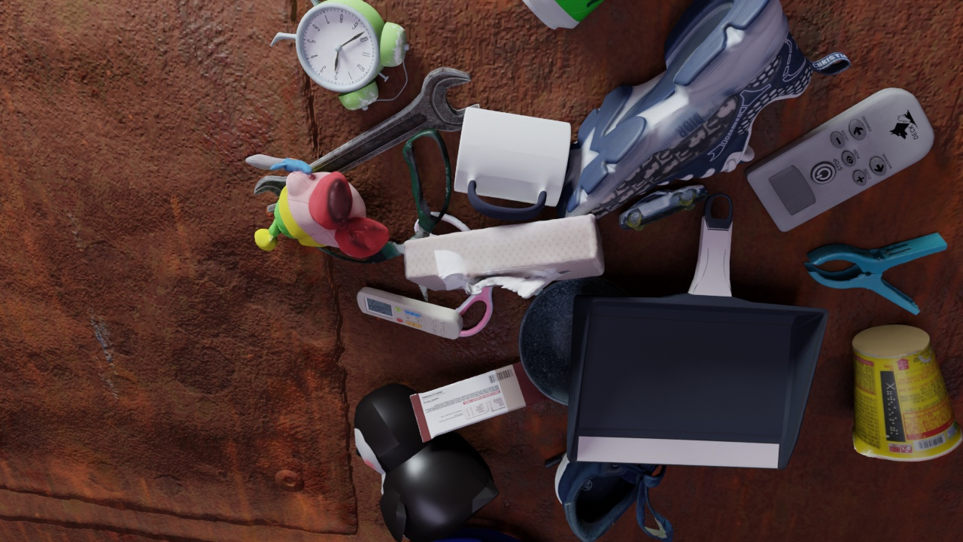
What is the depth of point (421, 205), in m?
0.72
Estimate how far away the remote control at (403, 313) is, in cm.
77.9
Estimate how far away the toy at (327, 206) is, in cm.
69.2
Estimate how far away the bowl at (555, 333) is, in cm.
74.1
